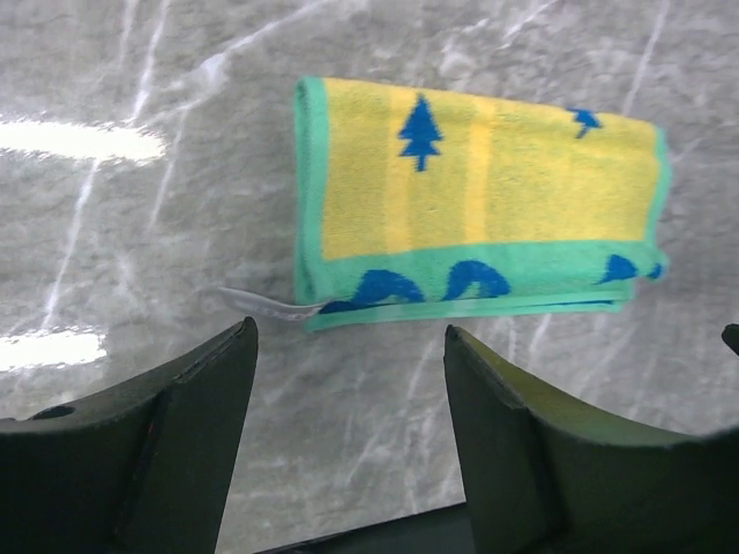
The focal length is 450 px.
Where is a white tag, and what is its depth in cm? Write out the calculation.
Position in the image: (247, 302)
Edge pixels: (223, 299), (315, 313)
Apparent size = √((315 − 223)² + (313 − 299)²) = 93 px
Actual size ≈ 4.8 cm
Distance from the camera = focal length × actual size ÷ apparent size = 450 × 4.8 ÷ 93 = 23.2 cm
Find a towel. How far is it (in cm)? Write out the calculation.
Position in the image: (450, 204)
Edge pixels: (482, 97), (482, 315)
Apparent size = 315 − 97 = 218 px
Actual size ≈ 13.2 cm
Distance from the camera = focal length × actual size ÷ apparent size = 450 × 13.2 ÷ 218 = 27.2 cm
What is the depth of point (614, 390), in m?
0.355
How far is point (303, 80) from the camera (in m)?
0.214
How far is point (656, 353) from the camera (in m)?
0.369
